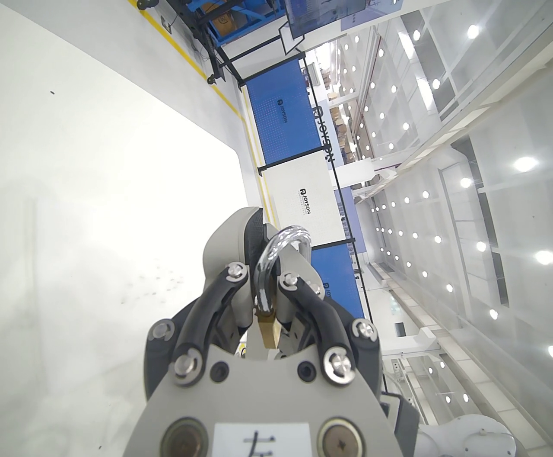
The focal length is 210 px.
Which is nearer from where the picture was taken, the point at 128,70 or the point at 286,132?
the point at 128,70

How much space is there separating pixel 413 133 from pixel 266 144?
4.02 metres

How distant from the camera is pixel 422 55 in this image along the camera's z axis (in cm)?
400.1

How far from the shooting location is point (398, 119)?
204.53 inches

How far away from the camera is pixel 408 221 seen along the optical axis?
19.385 ft

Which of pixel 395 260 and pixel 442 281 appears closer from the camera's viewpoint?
pixel 442 281

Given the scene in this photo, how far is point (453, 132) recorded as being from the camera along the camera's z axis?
11.798 feet

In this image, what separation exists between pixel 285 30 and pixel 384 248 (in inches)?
253.25

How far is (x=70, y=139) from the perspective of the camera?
0.785 feet

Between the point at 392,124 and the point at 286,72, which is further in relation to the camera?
the point at 392,124

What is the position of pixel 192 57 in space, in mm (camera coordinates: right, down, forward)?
(-773, -1732, 2003)

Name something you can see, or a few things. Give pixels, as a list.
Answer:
- silver shackle [267,261]

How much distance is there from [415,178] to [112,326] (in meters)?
6.58

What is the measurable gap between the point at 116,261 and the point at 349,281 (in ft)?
10.70

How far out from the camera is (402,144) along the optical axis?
5.34 meters

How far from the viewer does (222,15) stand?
7.257 feet

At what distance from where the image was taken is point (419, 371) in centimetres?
540.4

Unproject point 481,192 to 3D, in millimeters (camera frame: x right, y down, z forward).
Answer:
(3894, -656, 3520)
